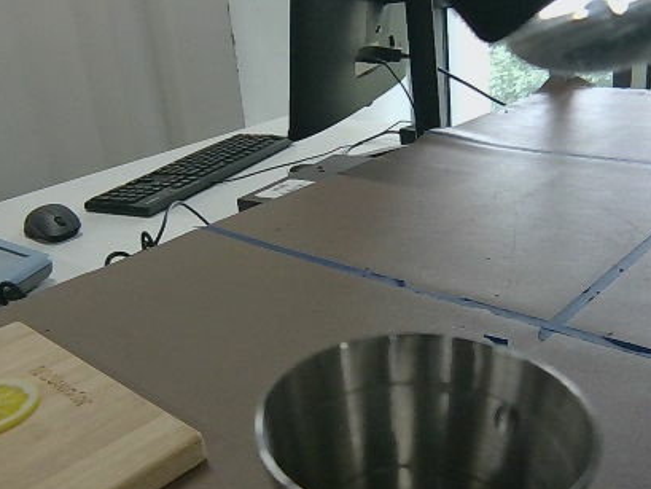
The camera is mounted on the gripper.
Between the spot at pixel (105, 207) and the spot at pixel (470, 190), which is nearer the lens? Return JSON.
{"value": "spot at pixel (470, 190)"}
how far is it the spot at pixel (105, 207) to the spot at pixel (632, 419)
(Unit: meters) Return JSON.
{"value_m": 0.958}
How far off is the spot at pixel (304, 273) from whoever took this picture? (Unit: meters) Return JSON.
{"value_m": 0.649}
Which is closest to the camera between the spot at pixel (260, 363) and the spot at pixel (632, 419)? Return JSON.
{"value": "spot at pixel (632, 419)"}
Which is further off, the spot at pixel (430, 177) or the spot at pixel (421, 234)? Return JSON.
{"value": "spot at pixel (430, 177)"}
